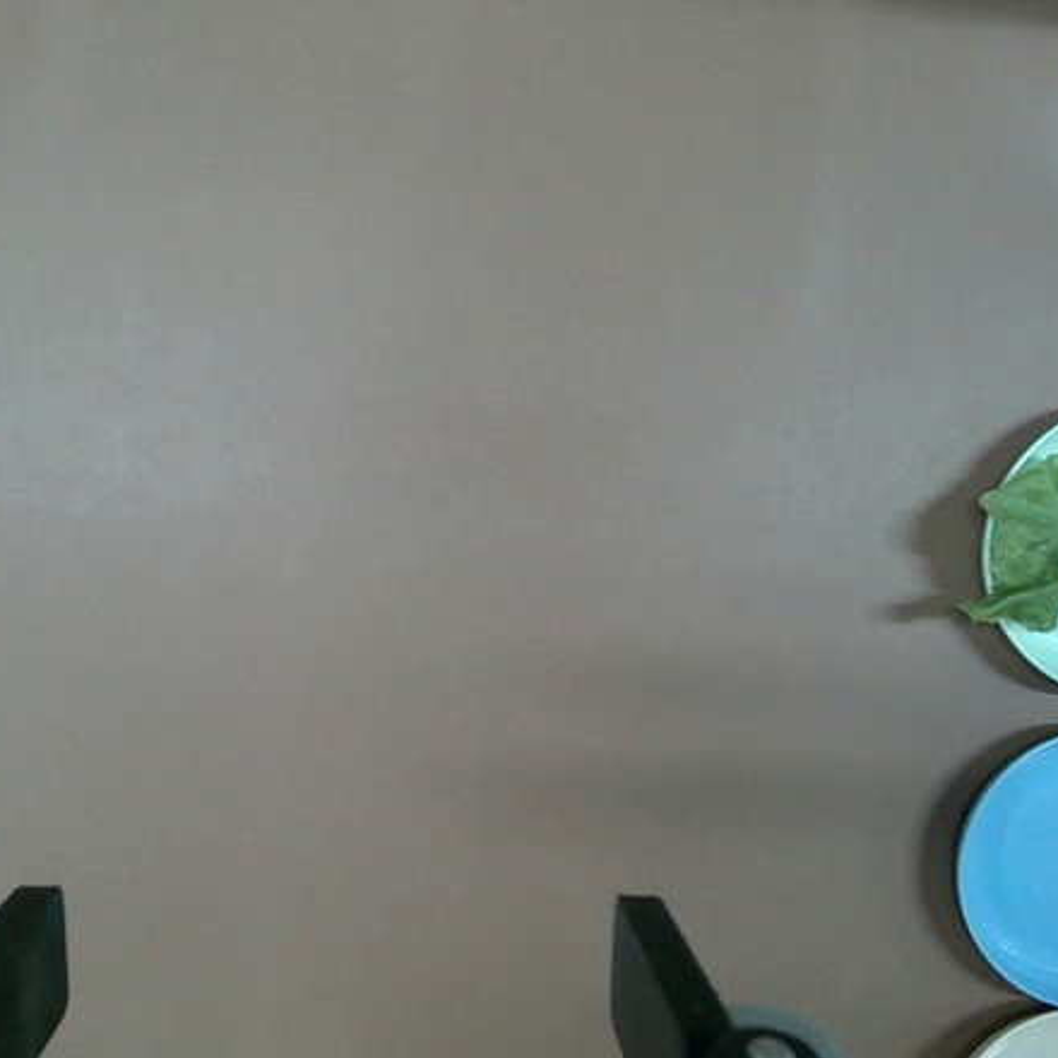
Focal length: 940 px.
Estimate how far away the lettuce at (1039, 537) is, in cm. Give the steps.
Actual size ≈ 11.3 cm
Endpoints: (1024, 626), (1055, 455)
Size in the image = √((1055 − 1024)² + (626 − 455)²) = 174 px
Depth = focal length × actual size ÷ size in the image = 940 × 11.3 ÷ 174 = 61.0 cm
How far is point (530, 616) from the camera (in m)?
0.635
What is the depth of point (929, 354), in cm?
62.3
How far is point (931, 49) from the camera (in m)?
0.609
